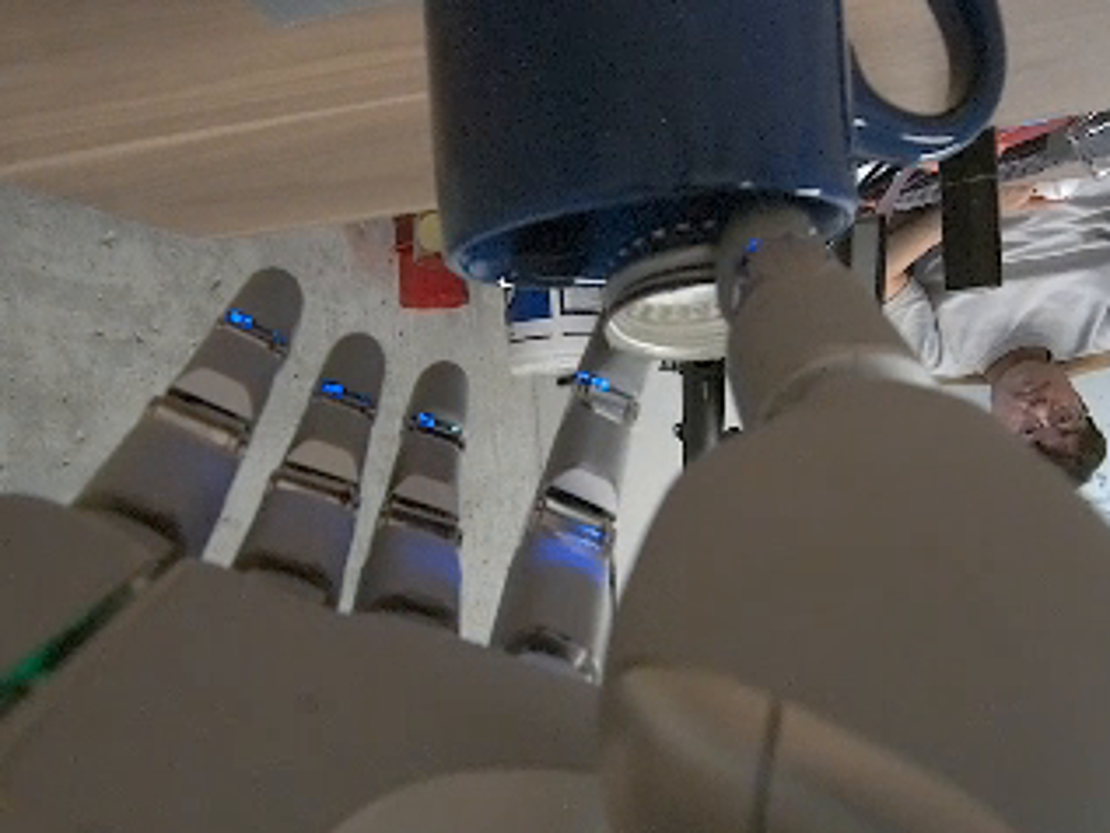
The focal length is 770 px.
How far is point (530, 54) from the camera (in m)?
0.126
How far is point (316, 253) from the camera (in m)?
0.730
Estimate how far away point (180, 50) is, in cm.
28.4
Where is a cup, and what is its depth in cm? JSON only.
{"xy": [628, 1], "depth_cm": 12.2}
